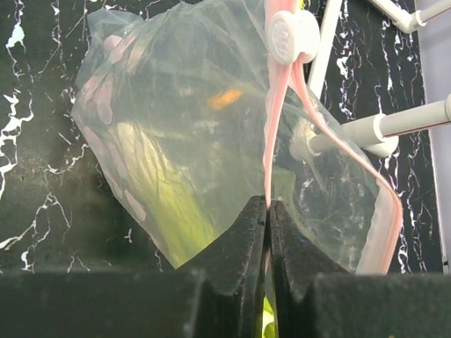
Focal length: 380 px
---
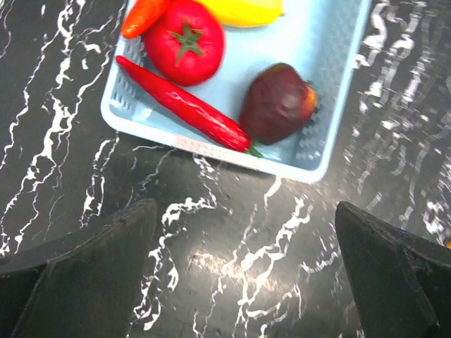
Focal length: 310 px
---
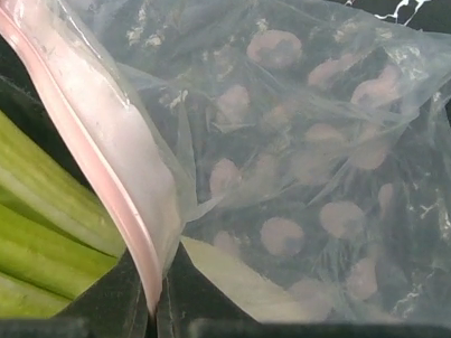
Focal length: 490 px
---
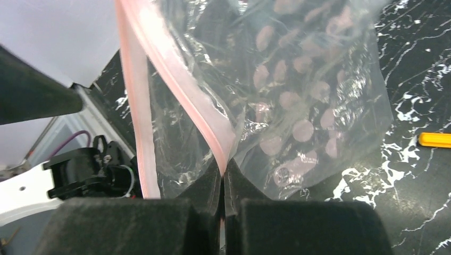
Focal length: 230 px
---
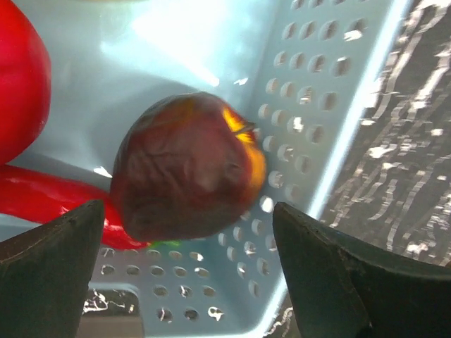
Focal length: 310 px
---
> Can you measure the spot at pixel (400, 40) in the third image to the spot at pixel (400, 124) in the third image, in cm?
6.6 centimeters
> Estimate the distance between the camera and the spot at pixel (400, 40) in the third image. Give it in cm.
38.8 centimeters
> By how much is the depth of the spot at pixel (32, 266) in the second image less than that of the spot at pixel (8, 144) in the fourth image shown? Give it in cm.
50.7 centimeters
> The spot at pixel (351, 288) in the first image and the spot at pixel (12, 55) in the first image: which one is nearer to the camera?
the spot at pixel (351, 288) in the first image
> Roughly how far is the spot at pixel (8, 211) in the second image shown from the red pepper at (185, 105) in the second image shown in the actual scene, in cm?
22.0 centimeters
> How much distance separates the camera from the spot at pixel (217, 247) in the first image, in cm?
9.7 centimeters
